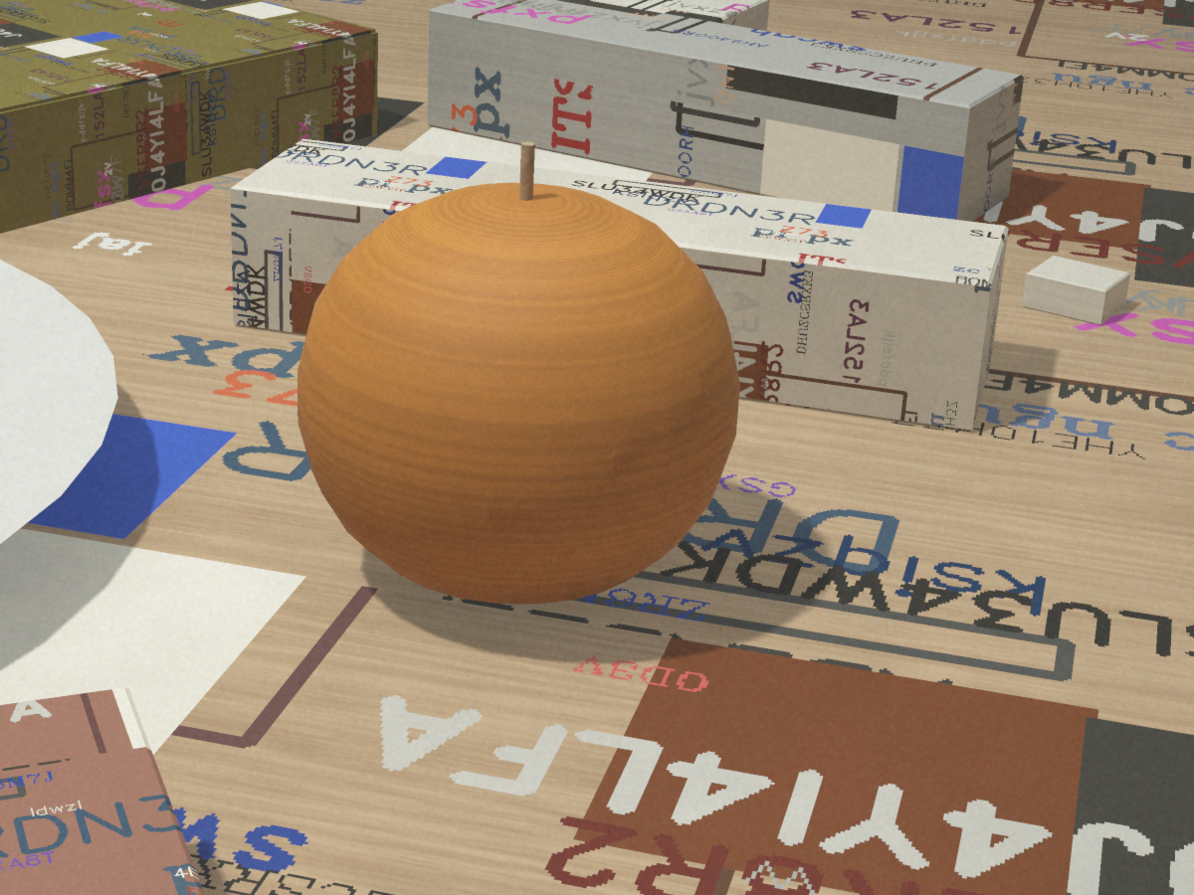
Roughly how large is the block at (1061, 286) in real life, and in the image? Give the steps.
Physical size ≈ 2.7 cm
Edges: (1026, 278), (1126, 301)
Size in the image = √((1126 - 1026)² + (301 - 278)²) = 103 px
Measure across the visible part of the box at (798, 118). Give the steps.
Physical size ≈ 18.8 cm
Edges: (429, 55), (1013, 156)
Size in the image = √((1013 - 429)² + (156 - 55)²) = 593 px
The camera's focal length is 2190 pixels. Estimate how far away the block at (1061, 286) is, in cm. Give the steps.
Depth = focal length · physical size / size in the image = 2190 · 2.7 / 103 = 57.4 cm
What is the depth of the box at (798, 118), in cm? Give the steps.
Depth = focal length · physical size / size in the image = 2190 · 18.8 / 593 = 69.4 cm
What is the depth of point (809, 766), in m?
0.37
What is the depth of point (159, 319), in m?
0.54
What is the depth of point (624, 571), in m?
0.40
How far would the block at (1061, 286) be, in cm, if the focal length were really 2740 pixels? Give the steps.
Depth = focal length · physical size / size in the image = 2740 · 2.7 / 103 = 71.8 cm
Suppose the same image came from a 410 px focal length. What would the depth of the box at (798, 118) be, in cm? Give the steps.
Depth = focal length · physical size / size in the image = 410 · 18.8 / 593 = 13.0 cm
